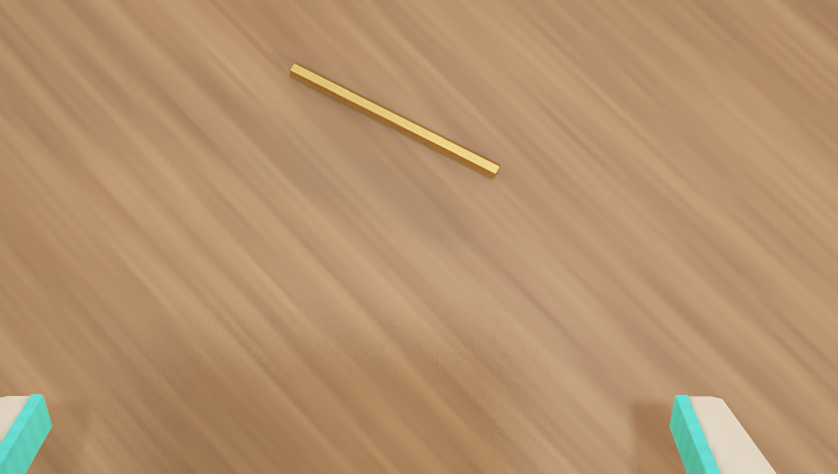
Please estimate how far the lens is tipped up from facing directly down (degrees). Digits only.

11

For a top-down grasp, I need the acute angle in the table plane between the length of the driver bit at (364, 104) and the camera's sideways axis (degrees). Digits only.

28

